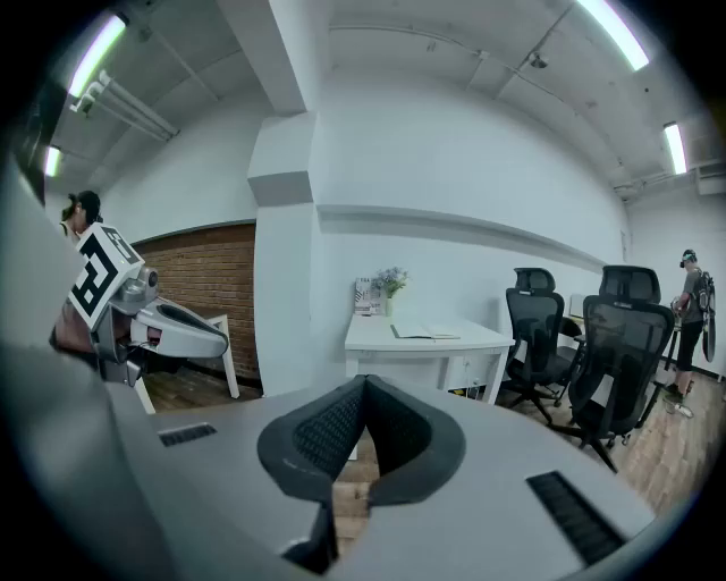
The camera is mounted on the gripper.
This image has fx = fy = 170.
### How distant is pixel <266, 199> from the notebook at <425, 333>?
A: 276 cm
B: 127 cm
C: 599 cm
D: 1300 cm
B

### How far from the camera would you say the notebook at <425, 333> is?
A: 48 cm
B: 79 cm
B

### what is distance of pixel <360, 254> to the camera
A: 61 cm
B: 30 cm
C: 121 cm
C

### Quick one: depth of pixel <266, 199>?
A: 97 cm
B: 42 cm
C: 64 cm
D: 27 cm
A

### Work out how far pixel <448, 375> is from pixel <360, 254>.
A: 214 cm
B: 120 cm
B

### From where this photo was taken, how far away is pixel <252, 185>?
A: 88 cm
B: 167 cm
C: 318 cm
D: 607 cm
A

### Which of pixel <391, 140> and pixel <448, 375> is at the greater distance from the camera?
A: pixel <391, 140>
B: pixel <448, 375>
B

